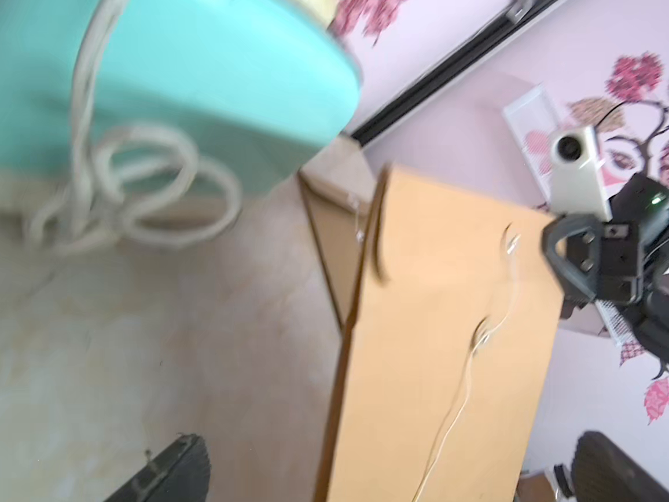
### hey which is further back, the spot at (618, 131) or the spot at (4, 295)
The spot at (618, 131).

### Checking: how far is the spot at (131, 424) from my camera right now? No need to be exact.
Approx. 253 millimetres.

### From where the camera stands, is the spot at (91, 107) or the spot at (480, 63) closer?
The spot at (91, 107).

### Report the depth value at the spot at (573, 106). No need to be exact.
Approx. 651 millimetres.

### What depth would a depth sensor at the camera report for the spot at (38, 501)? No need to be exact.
Approx. 210 millimetres.

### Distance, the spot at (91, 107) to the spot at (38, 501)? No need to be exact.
Approx. 175 millimetres.

